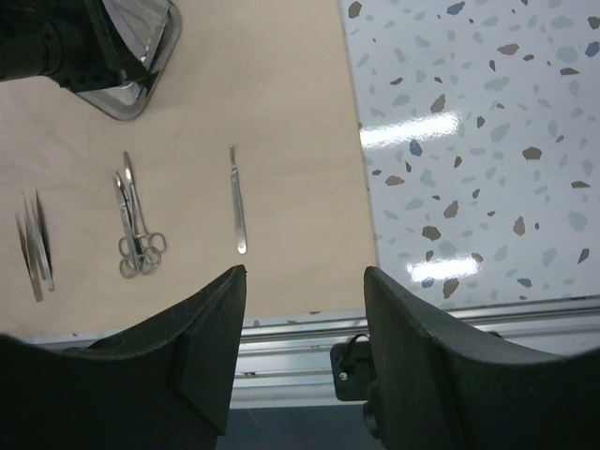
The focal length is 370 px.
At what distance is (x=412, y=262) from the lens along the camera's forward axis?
0.430 m

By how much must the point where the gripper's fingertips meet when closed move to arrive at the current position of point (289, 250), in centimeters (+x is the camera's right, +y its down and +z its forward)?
(-2.1, 0.7, 30.6)

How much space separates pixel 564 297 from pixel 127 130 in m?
0.566

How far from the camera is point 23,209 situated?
20.70 inches

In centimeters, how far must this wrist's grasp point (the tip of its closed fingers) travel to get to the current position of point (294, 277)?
31.0

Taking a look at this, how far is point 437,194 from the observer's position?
0.418 meters

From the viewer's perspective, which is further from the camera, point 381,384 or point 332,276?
point 332,276

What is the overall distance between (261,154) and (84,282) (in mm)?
315

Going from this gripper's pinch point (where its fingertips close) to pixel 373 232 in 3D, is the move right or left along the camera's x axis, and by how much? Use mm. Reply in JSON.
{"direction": "right", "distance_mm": 79}

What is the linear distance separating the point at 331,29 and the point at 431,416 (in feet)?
1.454

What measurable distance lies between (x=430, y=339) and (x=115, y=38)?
0.459 metres

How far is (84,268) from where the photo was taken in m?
0.515

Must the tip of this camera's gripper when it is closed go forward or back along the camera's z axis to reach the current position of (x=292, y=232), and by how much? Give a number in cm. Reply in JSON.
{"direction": "forward", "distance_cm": 30.2}

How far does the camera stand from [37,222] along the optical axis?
52.3cm

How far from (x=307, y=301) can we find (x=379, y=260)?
0.102 m

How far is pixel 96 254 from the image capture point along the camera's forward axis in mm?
509

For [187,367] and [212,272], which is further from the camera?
[212,272]

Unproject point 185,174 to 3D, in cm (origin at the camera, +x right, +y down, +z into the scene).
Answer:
(-15.7, -7.2, 47.2)

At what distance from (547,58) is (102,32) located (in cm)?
46.0

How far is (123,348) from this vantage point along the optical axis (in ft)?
0.222

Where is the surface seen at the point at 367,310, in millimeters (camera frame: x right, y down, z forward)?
(23, 30, 138)

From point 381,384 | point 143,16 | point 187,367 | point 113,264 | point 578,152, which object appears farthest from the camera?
point 113,264

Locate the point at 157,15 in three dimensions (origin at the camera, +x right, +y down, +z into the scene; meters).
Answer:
(-0.177, -0.254, 0.430)

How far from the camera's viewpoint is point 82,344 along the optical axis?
1.744 ft

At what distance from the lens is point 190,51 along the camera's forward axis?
0.456 meters

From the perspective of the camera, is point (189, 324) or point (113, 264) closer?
point (189, 324)

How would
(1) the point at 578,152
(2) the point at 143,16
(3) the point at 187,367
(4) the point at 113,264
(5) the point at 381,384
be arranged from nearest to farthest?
(3) the point at 187,367 < (5) the point at 381,384 < (1) the point at 578,152 < (2) the point at 143,16 < (4) the point at 113,264
